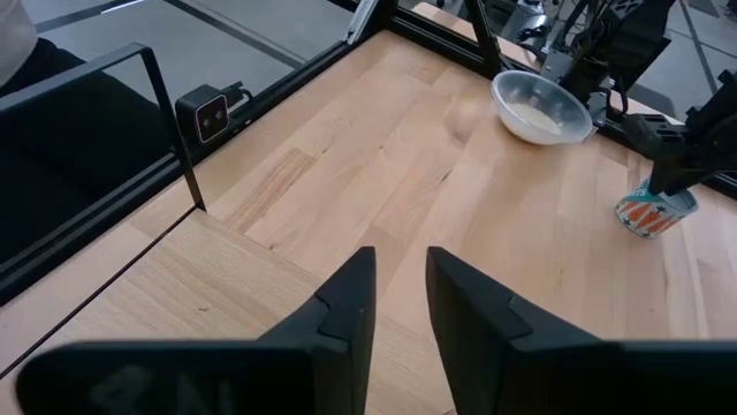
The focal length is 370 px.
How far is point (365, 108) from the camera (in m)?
0.521
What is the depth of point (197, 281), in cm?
26.9
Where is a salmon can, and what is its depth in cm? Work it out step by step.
Location: (648, 212)
Opposite edges: (641, 184), (669, 227)
Span in pixels = √((669 − 641)² + (227 − 184)²) = 51 px
Physical span ≈ 6.4 cm
Depth = focal length × physical span ÷ span in pixels = 370 × 6.4 ÷ 51 = 46.4 cm
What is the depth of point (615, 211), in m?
0.501
